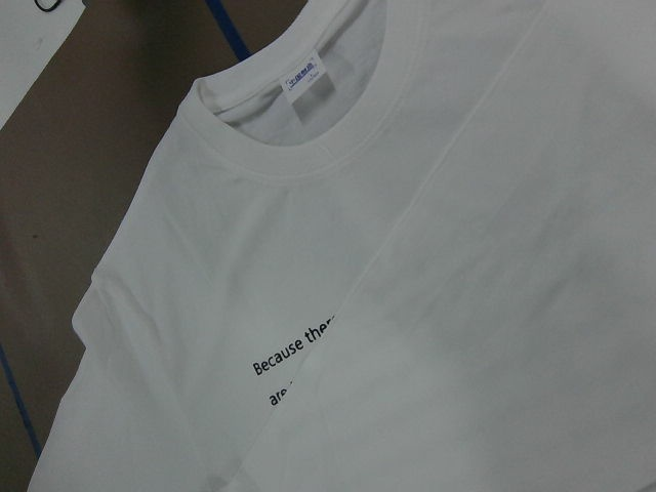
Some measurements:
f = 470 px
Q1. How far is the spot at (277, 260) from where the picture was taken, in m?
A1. Around 0.32 metres.

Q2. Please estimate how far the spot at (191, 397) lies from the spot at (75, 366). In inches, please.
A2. Around 6 inches.

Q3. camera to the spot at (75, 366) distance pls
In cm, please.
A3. Around 43 centimetres.

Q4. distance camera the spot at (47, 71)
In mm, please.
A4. Around 430 millimetres.

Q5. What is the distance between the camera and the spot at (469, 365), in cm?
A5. Around 26 centimetres.

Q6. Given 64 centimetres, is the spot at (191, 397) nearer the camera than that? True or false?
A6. True.

